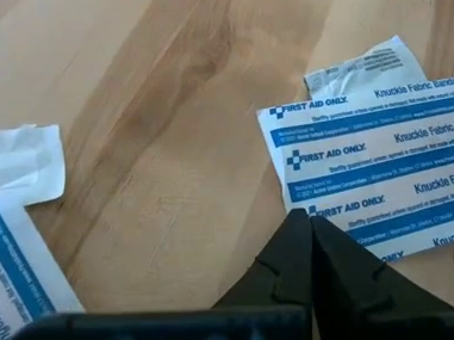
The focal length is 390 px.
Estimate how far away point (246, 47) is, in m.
0.126
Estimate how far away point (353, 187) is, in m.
0.117
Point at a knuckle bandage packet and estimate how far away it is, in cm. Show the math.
Location: (405, 164)
Edges: (382, 89), (433, 247)
Apparent size = sqrt((433 - 382)**2 + (247 - 89)**2) = 166 px
Physical size ~ 5.5 cm
Depth = focal length * physical size / apparent size = 390 * 5.5 / 166 = 12.9 cm
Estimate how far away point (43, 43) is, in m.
0.106
